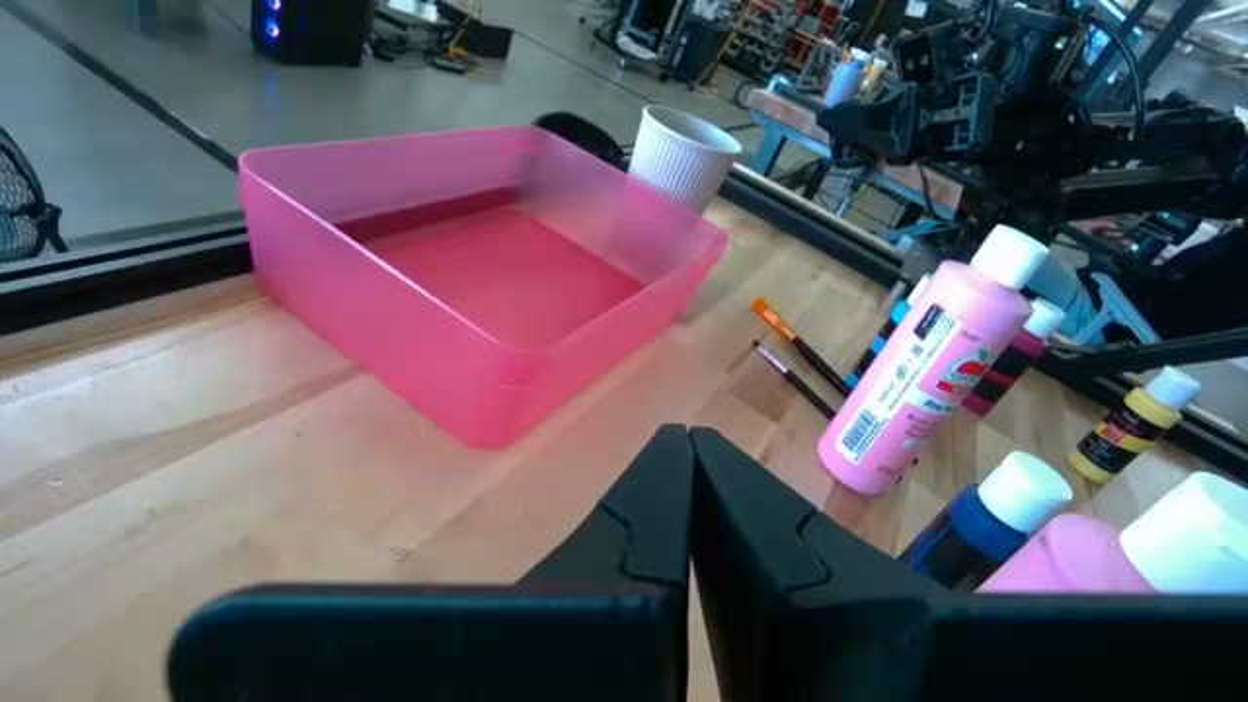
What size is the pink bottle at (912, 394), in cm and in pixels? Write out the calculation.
Physical size ≈ 16.4 cm
Opposite edges: (848, 487), (1023, 234)
Apparent size = √((1023 - 848)² + (487 - 234)²) = 308 px
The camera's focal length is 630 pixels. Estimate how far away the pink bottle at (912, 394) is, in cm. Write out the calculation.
Depth = focal length · physical size / apparent size = 630 · 16.4 / 308 = 33.5 cm
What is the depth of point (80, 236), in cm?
158.5
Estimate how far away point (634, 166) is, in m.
0.494
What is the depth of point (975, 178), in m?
0.624
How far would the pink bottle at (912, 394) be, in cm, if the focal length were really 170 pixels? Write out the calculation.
Depth = focal length · physical size / apparent size = 170 · 16.4 / 308 = 9.1 cm
